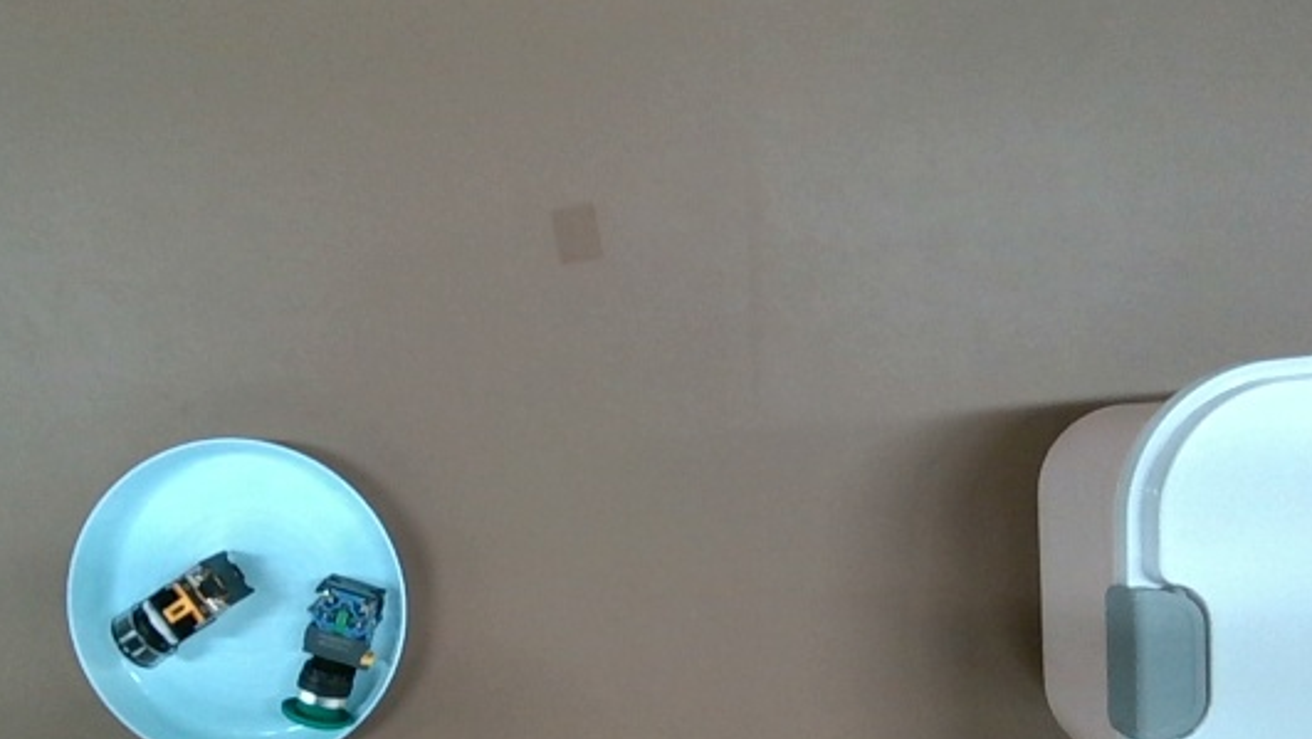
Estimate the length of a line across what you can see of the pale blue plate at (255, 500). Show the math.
True span ≈ 18.5 cm
Opposite edges: (122, 720), (352, 489)
Apparent span = √((352 − 122)² + (720 − 489)²) = 326 px
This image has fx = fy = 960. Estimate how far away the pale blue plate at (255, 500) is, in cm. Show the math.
Distance = focal length × true span ÷ apparent span = 960 × 18.5 ÷ 326 = 54.5 cm
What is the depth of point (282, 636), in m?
0.54
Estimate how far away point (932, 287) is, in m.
0.52
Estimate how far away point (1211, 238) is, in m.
0.52
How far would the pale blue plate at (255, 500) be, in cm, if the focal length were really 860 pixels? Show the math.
Distance = focal length × true span ÷ apparent span = 860 × 18.5 ÷ 326 = 48.8 cm
